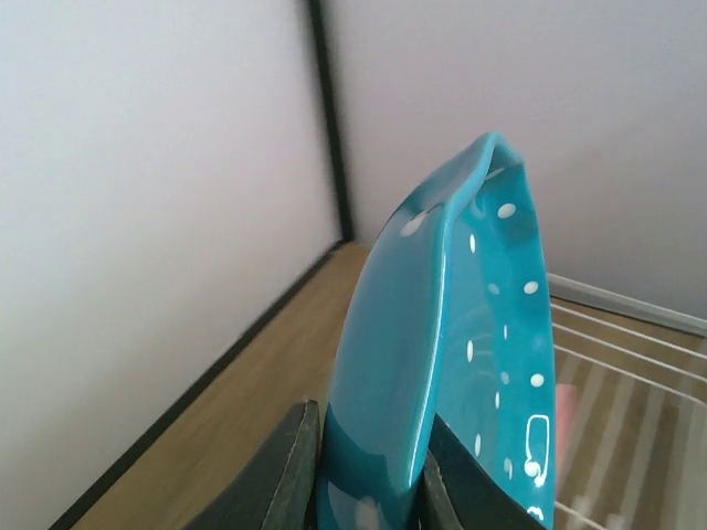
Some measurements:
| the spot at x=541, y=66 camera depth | 53.6 centimeters |
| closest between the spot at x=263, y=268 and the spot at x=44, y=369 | the spot at x=44, y=369 |
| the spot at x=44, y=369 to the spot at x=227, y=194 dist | 28.8 centimeters |
